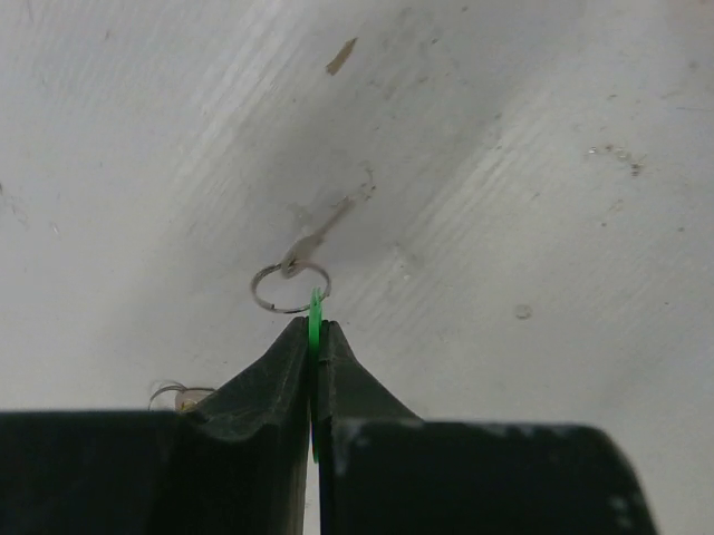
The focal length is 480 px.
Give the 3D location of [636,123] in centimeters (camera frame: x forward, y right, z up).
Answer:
(15.4, 8.7, 4.5)

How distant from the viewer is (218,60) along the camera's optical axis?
144 millimetres

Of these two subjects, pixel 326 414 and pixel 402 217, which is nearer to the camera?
pixel 326 414

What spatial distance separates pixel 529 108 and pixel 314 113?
2.62 inches

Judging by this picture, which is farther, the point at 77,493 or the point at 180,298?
the point at 180,298

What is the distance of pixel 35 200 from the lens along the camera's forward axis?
16.0cm

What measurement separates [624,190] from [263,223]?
121 mm

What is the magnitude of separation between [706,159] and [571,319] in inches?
2.64

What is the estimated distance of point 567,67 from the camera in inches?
5.77

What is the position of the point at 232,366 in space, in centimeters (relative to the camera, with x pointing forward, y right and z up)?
(19.1, -5.0, -3.9)

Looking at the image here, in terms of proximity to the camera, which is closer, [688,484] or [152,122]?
[152,122]

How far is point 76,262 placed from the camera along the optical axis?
0.559 feet

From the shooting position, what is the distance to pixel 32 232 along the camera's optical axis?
6.50 inches

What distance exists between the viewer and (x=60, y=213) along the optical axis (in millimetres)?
163

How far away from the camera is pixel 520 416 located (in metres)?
0.202

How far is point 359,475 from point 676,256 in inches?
7.14

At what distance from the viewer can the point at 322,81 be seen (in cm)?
14.7
